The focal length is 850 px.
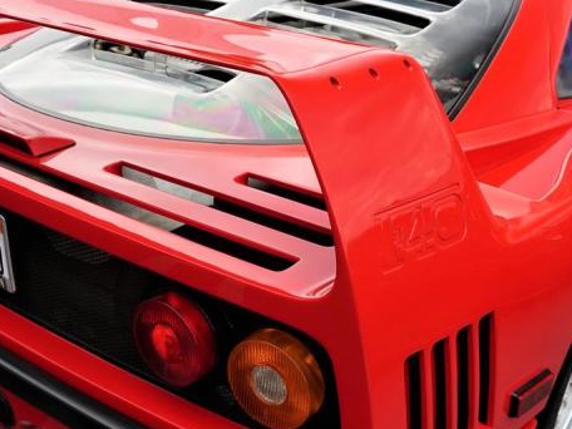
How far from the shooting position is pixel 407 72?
127 centimetres

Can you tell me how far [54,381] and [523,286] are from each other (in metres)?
0.87

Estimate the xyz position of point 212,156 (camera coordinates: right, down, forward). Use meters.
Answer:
(-0.14, -0.11, 1.64)

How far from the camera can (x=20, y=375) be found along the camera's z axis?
1.61 m

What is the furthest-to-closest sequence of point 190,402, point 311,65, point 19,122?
1. point 19,122
2. point 190,402
3. point 311,65

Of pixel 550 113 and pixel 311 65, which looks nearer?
pixel 311 65

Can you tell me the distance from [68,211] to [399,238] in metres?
0.58

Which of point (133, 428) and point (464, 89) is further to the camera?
point (464, 89)

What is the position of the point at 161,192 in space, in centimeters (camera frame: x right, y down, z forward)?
(-22, -4, 150)

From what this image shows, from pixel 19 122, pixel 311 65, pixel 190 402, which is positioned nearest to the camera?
pixel 311 65

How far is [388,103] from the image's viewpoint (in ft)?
4.05

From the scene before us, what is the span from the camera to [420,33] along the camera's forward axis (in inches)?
83.6

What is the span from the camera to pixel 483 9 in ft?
7.07

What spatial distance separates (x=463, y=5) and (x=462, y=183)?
1.00 m

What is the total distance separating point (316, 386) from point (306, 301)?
0.53ft

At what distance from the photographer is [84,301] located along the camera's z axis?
5.24 ft

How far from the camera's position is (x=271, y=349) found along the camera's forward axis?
131cm

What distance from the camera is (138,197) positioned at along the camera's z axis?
146 cm

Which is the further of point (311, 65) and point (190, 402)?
point (190, 402)

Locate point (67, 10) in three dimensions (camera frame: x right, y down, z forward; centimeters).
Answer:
(-35, -32, 134)

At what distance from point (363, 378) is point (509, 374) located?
0.44m

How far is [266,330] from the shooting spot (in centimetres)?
133

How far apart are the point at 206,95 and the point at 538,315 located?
853mm
